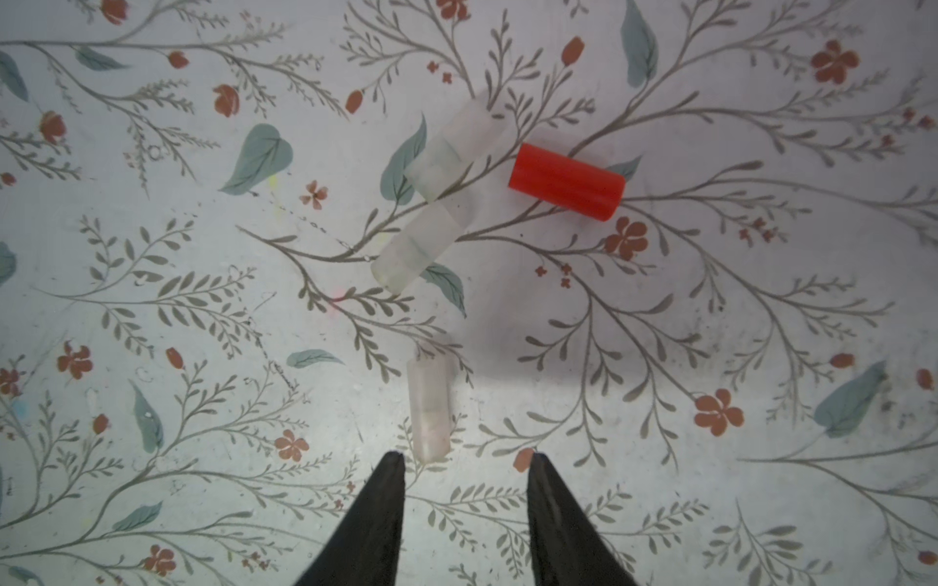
Measured against the red cap at (x=565, y=179) and the short translucent plastic cap at (x=430, y=406), the gripper tips sit closer to the short translucent plastic cap.
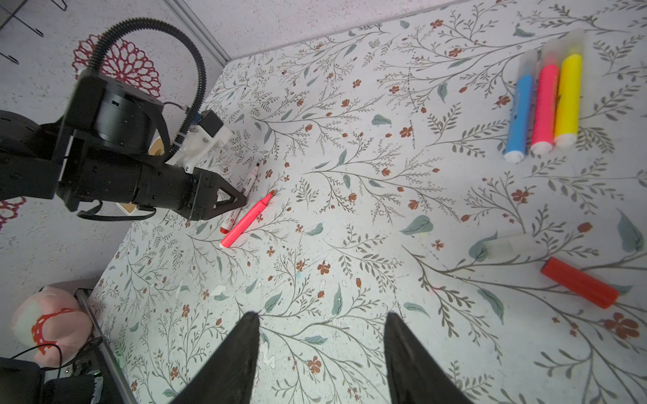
Measured against the short red tube cap and the blue marker at (x=519, y=115), the gripper tips sit closer to the short red tube cap.
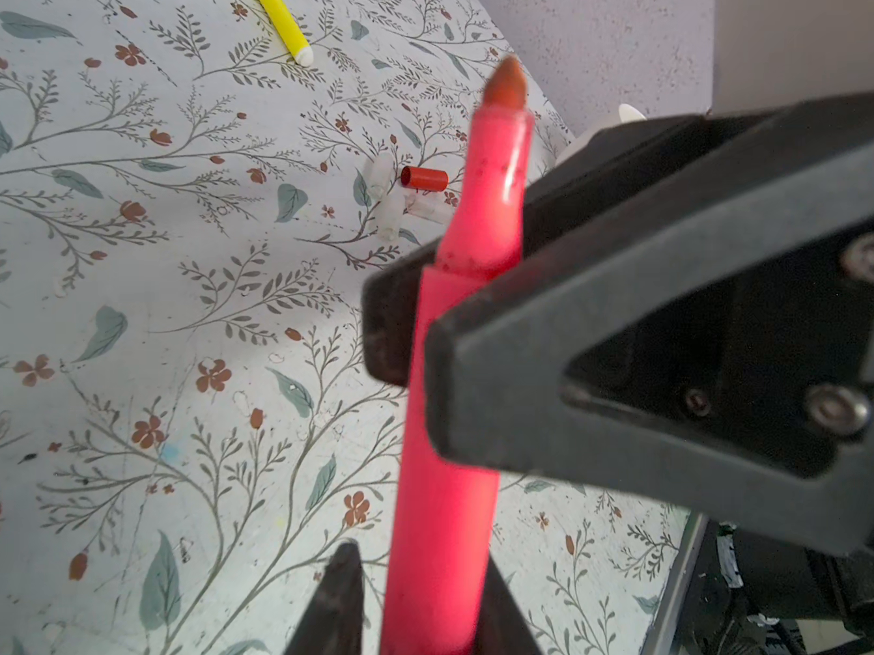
Measured against the red cap and the yellow pen at (x=274, y=2), the gripper tips sit closer to the red cap.
